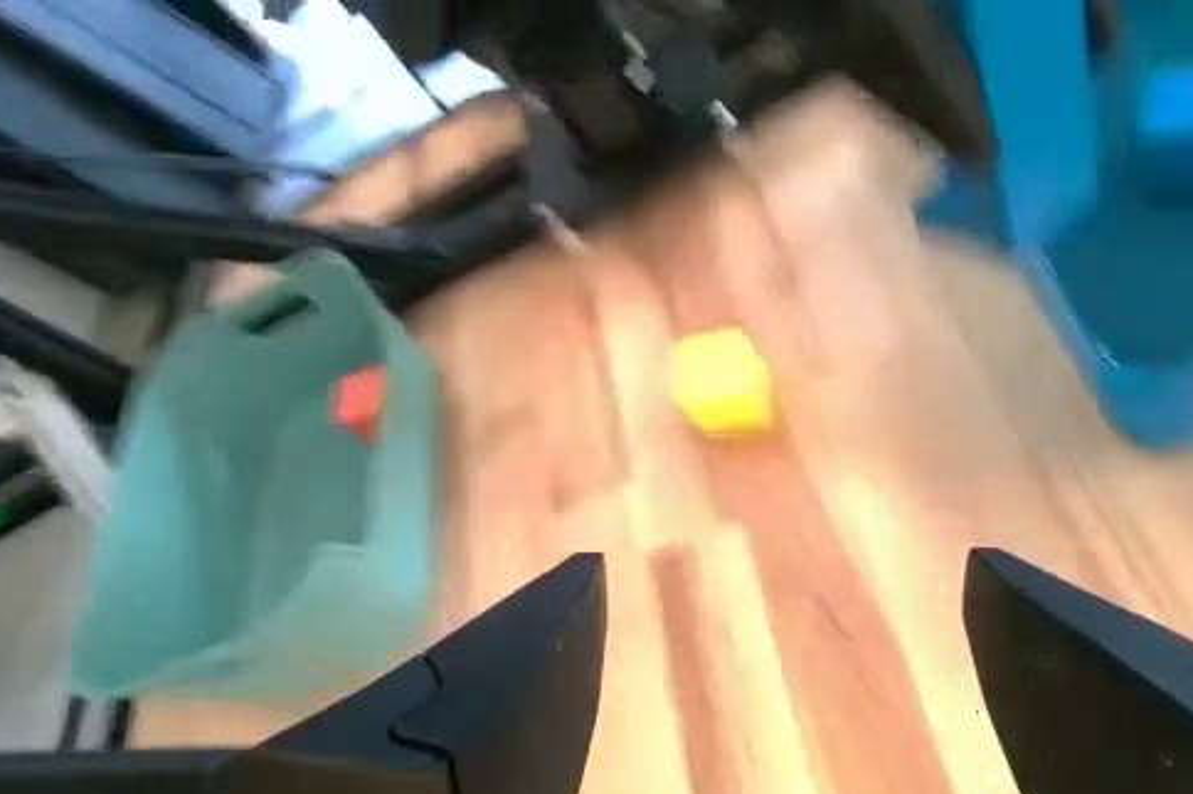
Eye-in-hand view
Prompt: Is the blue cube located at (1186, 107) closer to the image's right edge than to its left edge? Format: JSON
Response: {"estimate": "yes"}

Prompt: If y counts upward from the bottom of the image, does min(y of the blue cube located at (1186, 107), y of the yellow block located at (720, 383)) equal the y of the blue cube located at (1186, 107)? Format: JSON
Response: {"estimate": "no"}

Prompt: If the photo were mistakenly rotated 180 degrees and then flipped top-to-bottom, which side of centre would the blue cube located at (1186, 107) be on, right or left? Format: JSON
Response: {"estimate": "left"}

